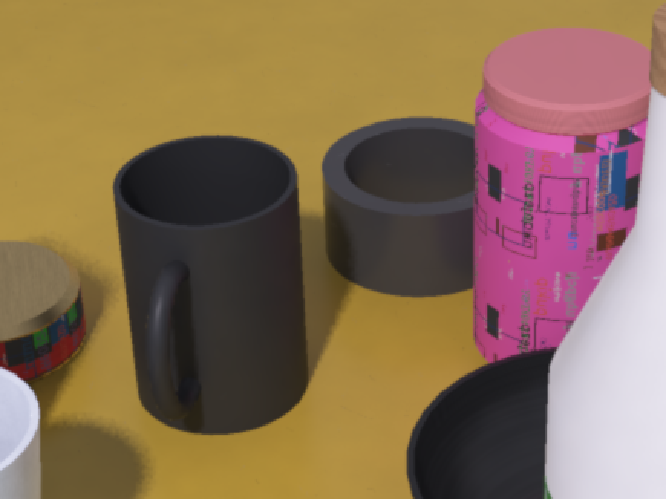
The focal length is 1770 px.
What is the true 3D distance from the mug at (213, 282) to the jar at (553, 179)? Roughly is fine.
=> They're about 15 centimeters apart.
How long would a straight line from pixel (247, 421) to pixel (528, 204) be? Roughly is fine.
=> ~16 centimeters
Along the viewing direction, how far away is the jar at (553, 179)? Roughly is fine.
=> Around 75 centimeters.
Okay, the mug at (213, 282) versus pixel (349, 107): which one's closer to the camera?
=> Pretty sure it's the mug at (213, 282).
